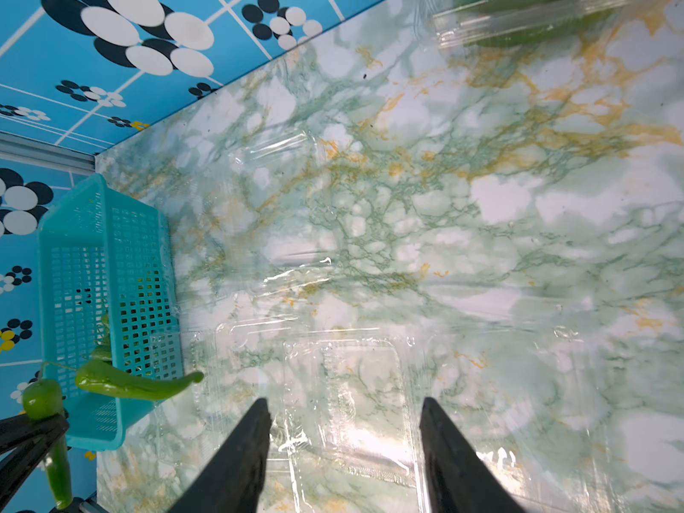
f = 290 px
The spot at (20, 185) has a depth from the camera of 56.5 cm.
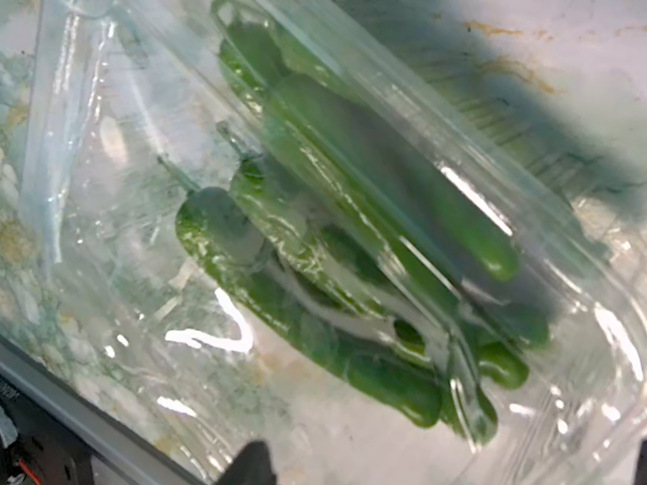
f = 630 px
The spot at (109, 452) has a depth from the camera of 42.0 cm.
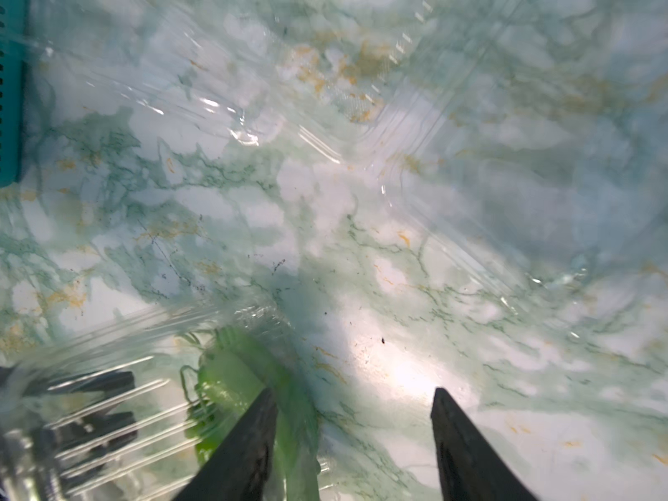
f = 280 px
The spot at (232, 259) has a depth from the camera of 20.3 cm.
